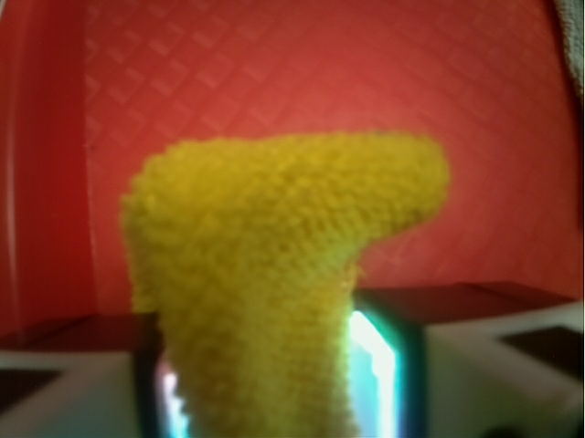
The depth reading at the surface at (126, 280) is 0.068m.
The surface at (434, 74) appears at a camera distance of 0.076m.
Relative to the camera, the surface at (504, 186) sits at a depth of 0.073m.
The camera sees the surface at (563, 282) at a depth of 0.071m.
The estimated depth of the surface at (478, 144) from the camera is 0.074m.
